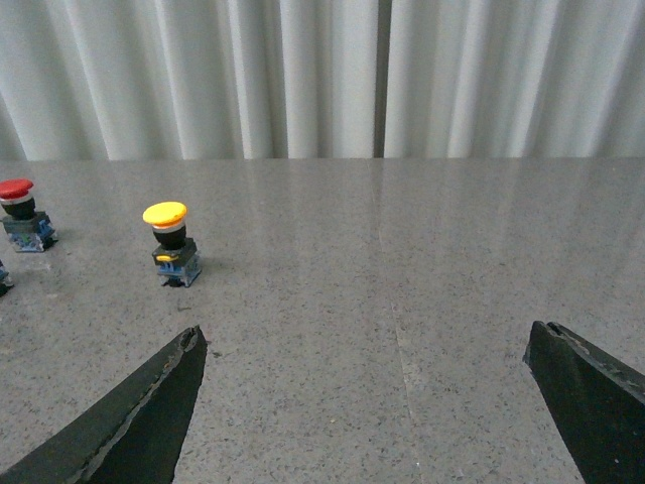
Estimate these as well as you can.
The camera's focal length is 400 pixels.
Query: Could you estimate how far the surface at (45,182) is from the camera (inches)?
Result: 25.3
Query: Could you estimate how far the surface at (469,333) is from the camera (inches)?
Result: 13.0
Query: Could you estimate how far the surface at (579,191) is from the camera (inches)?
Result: 23.1
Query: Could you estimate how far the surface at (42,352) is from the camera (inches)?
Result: 12.4
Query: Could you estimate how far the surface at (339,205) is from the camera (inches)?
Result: 21.6
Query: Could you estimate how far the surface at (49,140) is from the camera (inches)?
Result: 29.1
